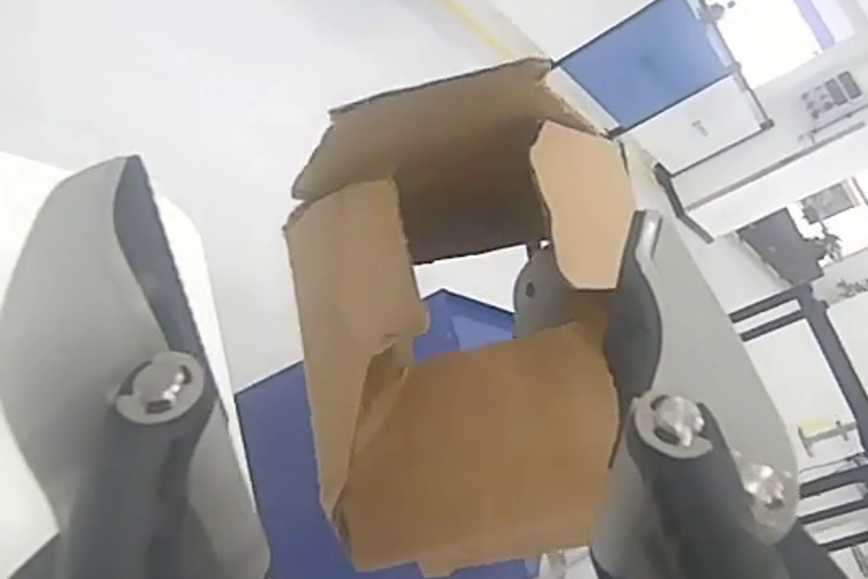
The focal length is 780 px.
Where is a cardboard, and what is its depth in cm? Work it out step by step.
Pixel: (470, 457)
Endpoints: (440, 82), (507, 559)
Size in pixels = sqrt((507 - 440)^2 + (559 - 82)^2) = 482 px
Actual size ≈ 10.4 cm
Distance from the camera = focal length * actual size / size in pixels = 780 * 10.4 / 482 = 16.8 cm
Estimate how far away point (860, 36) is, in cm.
574.1
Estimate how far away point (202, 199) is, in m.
1.93
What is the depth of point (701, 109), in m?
6.04
